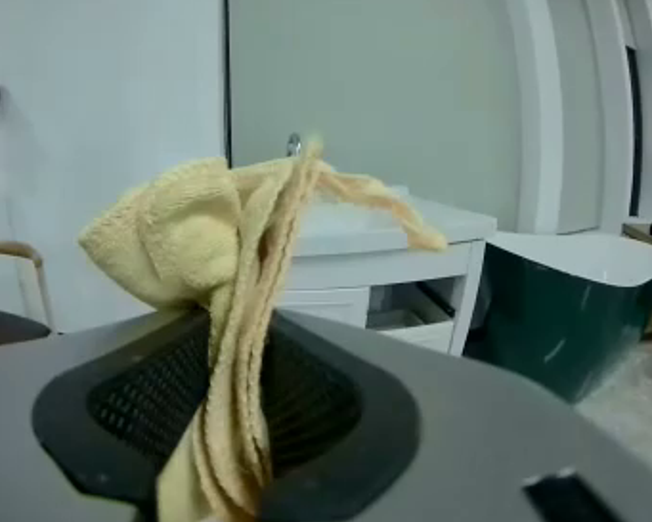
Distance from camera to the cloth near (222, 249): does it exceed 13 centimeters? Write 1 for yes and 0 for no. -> 0
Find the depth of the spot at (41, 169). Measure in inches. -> 32.1 inches
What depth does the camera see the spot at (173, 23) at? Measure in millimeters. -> 761 millimeters
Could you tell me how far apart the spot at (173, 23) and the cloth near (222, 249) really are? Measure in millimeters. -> 1249 millimeters
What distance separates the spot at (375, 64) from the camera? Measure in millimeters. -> 1171 millimeters
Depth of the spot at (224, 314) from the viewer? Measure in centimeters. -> 9.7 centimeters
